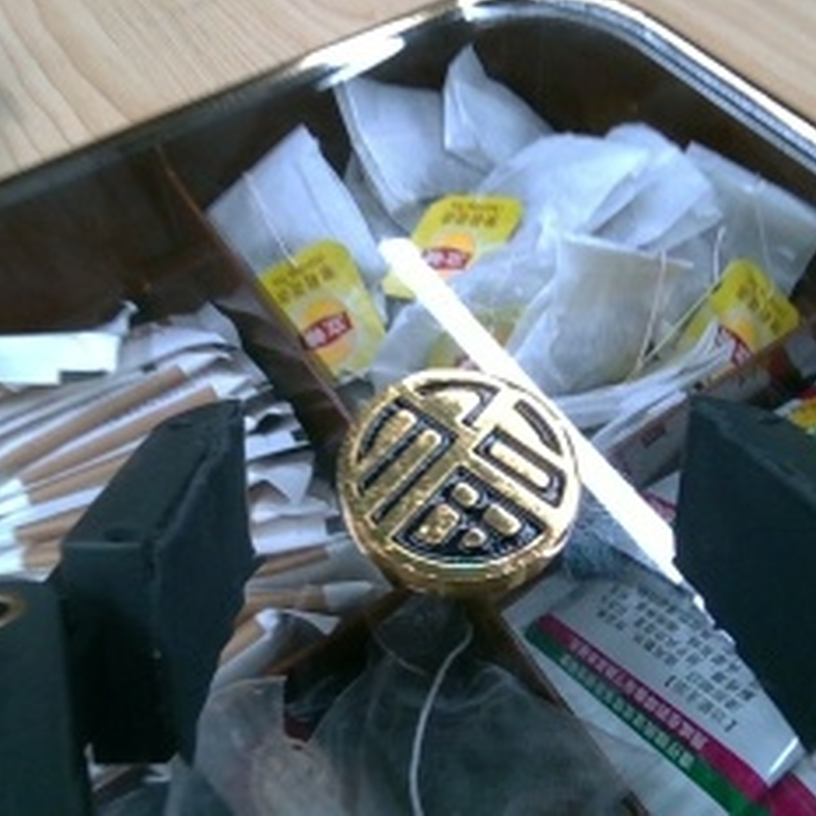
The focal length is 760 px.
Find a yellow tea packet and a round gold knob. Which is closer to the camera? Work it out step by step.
Yellow tea packet: pixel (313, 281), depth ≈ 18.2 cm
Round gold knob: pixel (457, 478), depth ≈ 9.2 cm
Depths: 9.2 < 18.2
Answer: round gold knob
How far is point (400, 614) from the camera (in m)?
0.125
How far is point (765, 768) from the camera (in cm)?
11.3
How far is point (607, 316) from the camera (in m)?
0.166
